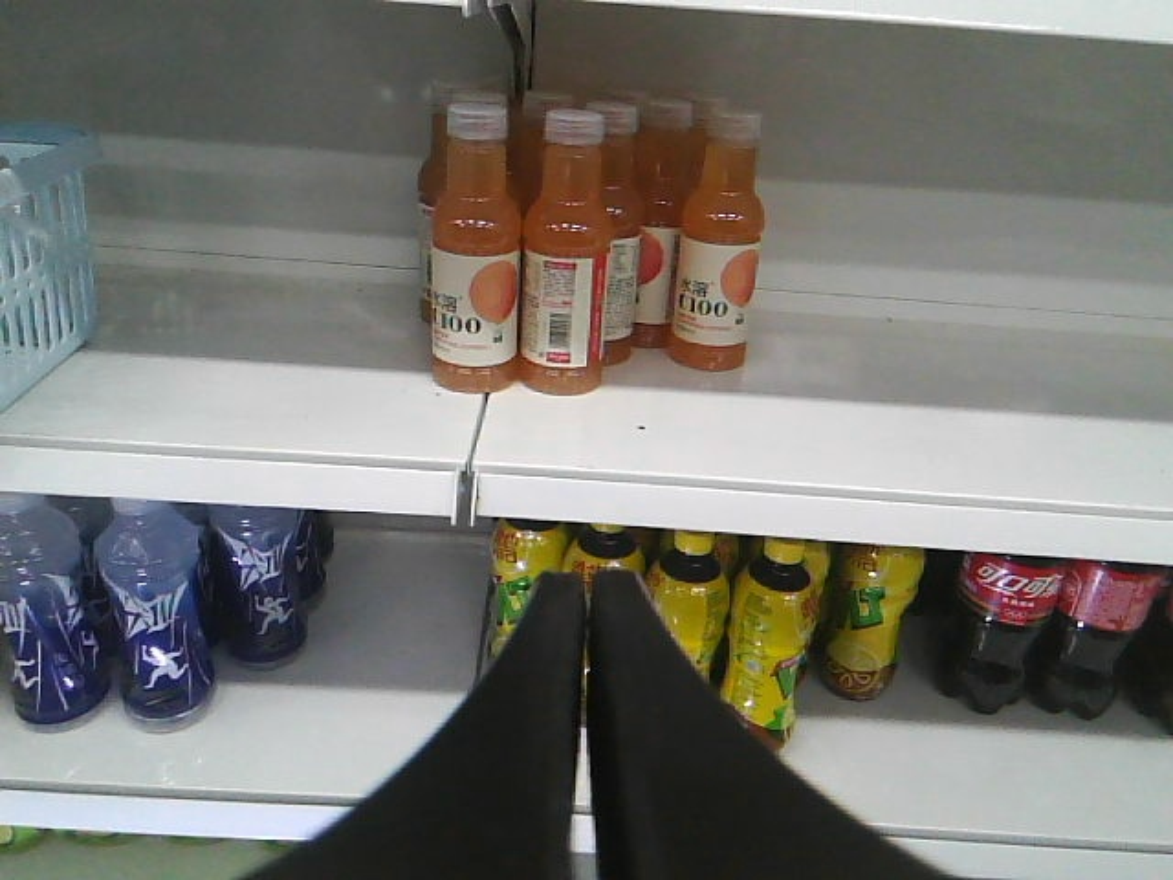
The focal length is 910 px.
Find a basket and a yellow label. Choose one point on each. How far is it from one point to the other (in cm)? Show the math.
Basket: at (46, 270), depth: about 61.3 cm
Yellow label: at (693, 609), depth: about 69.9 cm
Difference across the image: about 50.9 cm
Depth difference = 69.9 - 61.3 = 8.6 cm
Total distance = sqrt(difference across the image^2 + depth difference^2) = sqrt(50.9^2 + 8.6^2) = 51.6 cm
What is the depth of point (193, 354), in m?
0.693
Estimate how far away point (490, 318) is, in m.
0.644
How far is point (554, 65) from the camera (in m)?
0.795
